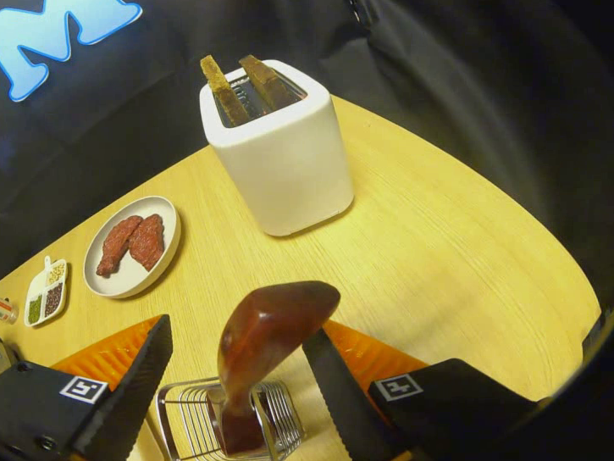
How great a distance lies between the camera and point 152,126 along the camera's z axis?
1.544ft

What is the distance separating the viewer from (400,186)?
0.327 meters

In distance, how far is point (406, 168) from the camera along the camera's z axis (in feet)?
1.120

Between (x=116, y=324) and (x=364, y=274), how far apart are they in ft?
1.087

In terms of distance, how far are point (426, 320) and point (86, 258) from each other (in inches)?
19.41

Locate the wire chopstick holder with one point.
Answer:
(228,429)

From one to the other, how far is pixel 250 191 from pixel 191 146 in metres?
0.399

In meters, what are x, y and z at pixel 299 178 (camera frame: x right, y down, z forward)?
(-0.006, -0.055, 0.250)

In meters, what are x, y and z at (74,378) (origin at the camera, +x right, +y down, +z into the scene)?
(-0.071, 0.061, 0.052)

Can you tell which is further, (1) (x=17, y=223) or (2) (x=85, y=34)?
(1) (x=17, y=223)

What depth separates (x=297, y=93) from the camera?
8.91 inches

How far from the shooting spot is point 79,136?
383mm

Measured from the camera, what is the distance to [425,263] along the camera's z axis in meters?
0.262

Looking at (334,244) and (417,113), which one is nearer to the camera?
(334,244)

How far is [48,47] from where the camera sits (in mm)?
214

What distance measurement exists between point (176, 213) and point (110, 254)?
0.148 m

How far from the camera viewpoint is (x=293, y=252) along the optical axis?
0.309 m

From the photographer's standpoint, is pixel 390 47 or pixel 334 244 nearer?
pixel 334 244
